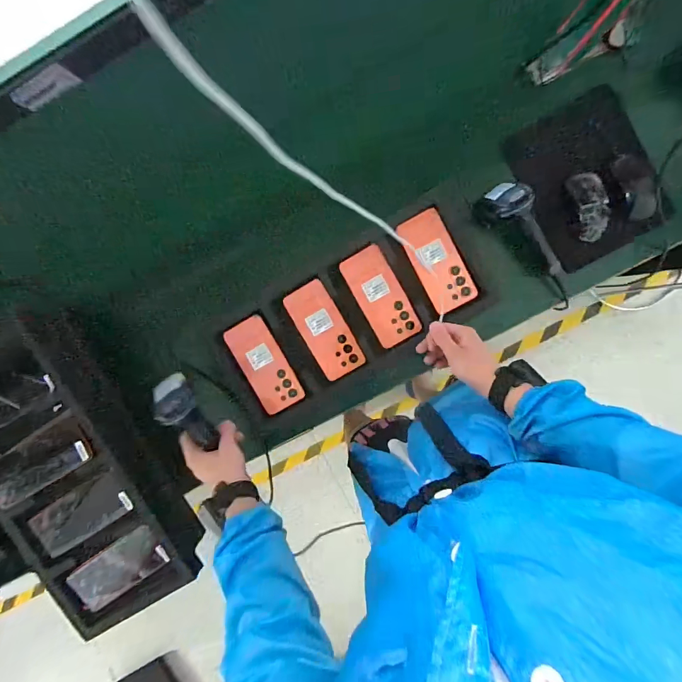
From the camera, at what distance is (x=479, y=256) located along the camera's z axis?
0.655 metres

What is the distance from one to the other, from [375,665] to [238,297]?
21.26 inches

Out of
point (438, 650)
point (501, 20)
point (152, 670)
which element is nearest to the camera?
point (438, 650)

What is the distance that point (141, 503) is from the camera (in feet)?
2.021

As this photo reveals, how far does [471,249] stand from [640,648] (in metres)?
0.560

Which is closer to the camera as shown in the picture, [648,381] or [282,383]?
[282,383]

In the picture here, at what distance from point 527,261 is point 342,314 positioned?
0.333 meters

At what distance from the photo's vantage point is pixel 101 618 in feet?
2.090

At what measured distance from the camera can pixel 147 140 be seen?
516mm

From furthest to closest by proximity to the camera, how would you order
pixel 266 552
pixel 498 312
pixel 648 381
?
1. pixel 648 381
2. pixel 498 312
3. pixel 266 552

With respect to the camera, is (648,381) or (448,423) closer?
(448,423)

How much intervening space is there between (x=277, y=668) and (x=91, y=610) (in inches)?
19.03

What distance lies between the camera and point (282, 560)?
0.477 metres

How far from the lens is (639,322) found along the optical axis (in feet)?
4.797

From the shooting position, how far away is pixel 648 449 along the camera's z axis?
1.177 feet

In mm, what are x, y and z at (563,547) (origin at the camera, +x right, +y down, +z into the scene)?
(161, 149, 272)

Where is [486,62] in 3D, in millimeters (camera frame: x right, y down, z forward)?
(214, -410, 554)

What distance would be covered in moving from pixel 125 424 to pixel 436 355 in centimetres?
51.5

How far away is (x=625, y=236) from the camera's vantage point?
661 mm

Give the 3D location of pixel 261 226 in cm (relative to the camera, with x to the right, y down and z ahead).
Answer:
(-13.5, -19.4, 63.9)

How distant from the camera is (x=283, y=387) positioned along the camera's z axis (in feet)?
2.279

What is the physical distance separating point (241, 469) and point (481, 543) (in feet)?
1.206

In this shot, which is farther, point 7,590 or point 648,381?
point 7,590
